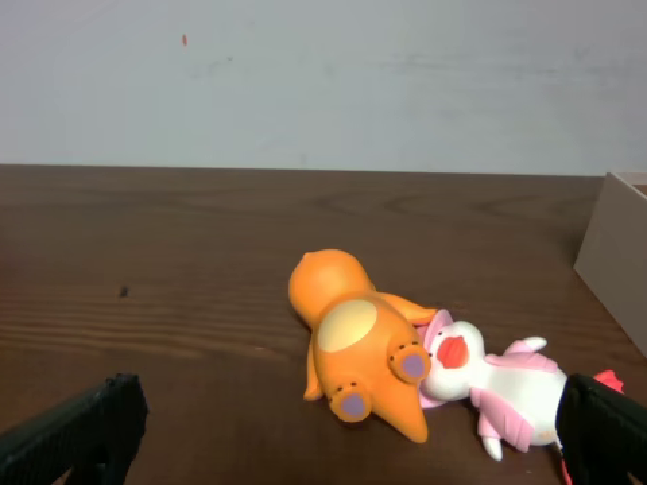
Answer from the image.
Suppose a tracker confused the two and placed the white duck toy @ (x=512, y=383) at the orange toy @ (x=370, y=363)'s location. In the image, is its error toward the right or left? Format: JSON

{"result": "left"}

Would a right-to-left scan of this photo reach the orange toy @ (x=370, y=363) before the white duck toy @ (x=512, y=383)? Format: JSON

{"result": "no"}

